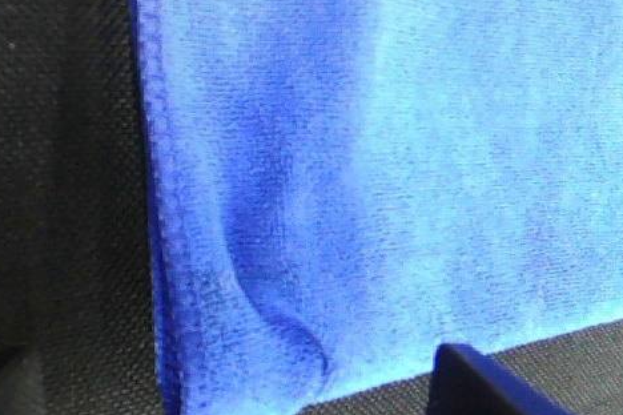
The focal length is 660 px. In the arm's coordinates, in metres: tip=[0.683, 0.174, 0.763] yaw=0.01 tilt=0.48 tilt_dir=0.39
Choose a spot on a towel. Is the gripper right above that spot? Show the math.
Towel: pixel (405, 123)
Spot straight below the gripper: (193, 354)
Gap right in the picture ≈ 0.061 m
Gap up in the picture ≈ 0.047 m
Picture right, in the arm's axes = (cos(yaw), sin(yaw)) = (cos(0.01), sin(0.01)) = (1.000, 0.010)
Picture up, in the arm's axes = (-sin(yaw), cos(yaw)) = (-0.010, 1.000)
Move = gap right * picture right + gap up * picture up = 0.061 * (1.000, 0.010) + 0.047 * (-0.010, 1.000) = (0.061, 0.048) m
Target = tip + move = (0.683, 0.174) + (0.061, 0.048) = (0.744, 0.222) m
Length of the move = sqrt(0.061^2 + 0.048^2) = 0.078 m
Lined up (within 0.02 m)? 0.078 >= 0.02, so no
